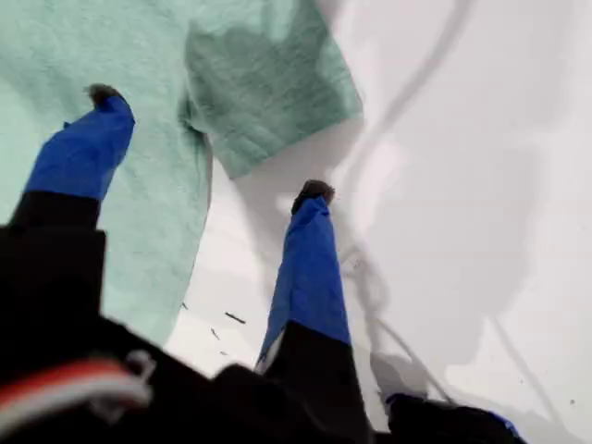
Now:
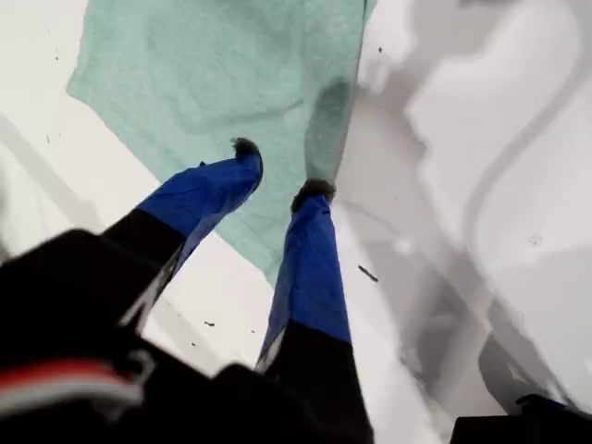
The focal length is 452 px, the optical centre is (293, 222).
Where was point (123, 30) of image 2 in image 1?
out of view
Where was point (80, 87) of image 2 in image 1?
out of view
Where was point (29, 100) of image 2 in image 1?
out of view
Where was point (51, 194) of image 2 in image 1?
out of view
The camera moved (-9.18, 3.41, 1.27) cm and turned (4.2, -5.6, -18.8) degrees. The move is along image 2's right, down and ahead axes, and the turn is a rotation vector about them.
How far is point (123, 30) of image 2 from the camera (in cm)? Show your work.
Match in image 1: out of view, so can't triangulate
Depth by eye ≈ 34.2 cm
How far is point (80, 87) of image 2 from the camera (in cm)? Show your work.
Match in image 1: out of view, so can't triangulate
Depth by eye ≈ 38.1 cm
